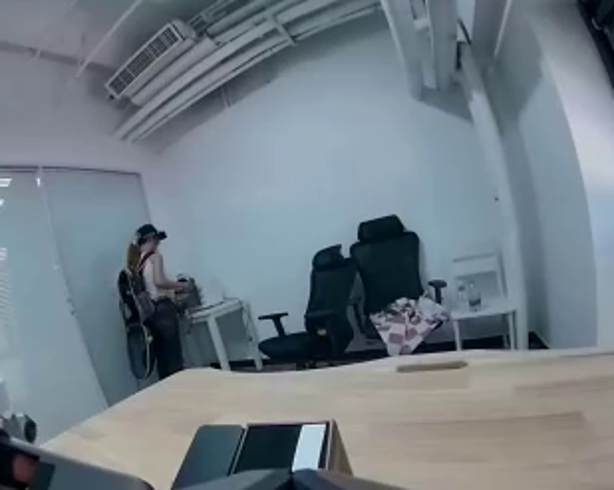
Which one is less deep in the scene, the surface at column 96, row 320 or the surface at column 366, row 407? Reply in plain English.
=> It's the surface at column 366, row 407.
Is the surface at column 76, row 290 or is the surface at column 191, row 173 the farther one from the camera? Reply in plain English.
=> It would be the surface at column 191, row 173.
In this picture, how far from the camera is the surface at column 24, row 467? Use m. Reply in plain English.
=> It's 0.10 m away.
What's the range from the camera to the surface at column 46, row 290? Use m. Reply in plain English.
=> Its depth is about 1.99 m.
For this image, is the surface at column 324, row 133 less than 3 m away from the camera? Answer yes or no.
=> Yes
How far from the surface at column 324, row 133 is the surface at column 366, row 407? Use m. Reply in plain English.
=> It comes to 2.53 m.
Between the surface at column 191, row 173 and the surface at column 24, row 467, how far is it? Use m. Reply in plain English.
=> I'd say 3.35 m.
